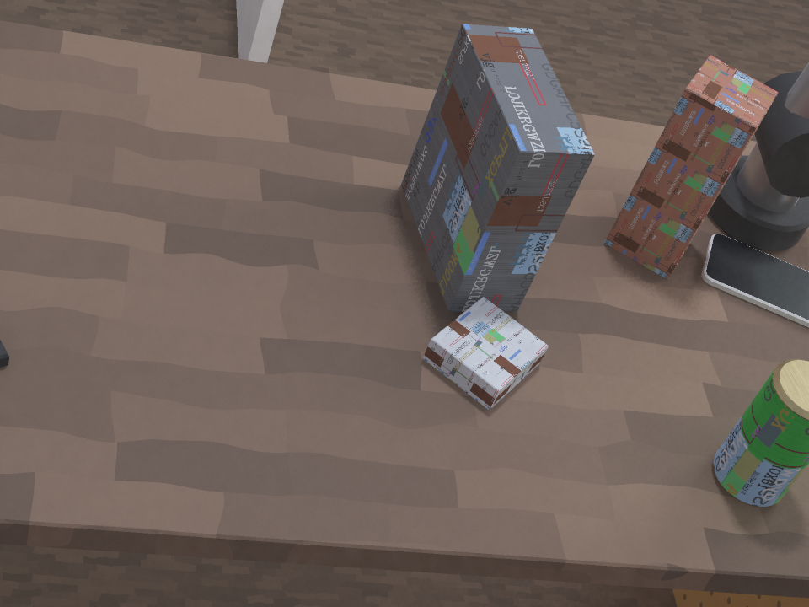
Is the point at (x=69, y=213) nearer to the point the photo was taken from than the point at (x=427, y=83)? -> yes
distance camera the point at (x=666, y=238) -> 1.40m
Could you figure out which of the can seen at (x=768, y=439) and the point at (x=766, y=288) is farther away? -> the point at (x=766, y=288)
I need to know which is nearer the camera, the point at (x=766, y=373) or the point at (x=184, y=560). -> the point at (x=766, y=373)
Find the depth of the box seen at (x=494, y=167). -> 1.22m
